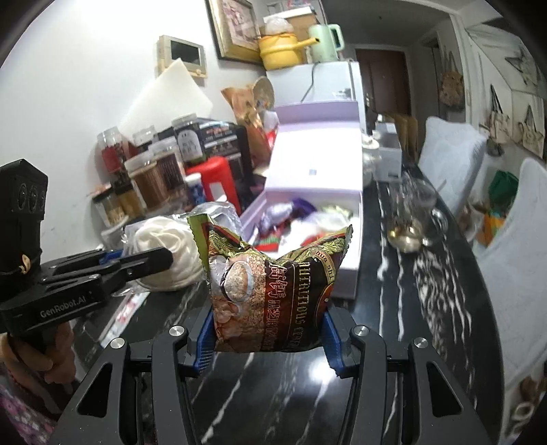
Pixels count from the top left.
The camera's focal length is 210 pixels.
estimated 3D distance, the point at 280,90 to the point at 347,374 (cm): 123
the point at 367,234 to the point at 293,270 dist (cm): 34
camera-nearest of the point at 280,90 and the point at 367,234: point at 367,234
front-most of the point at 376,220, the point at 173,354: point at 173,354
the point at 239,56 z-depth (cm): 74
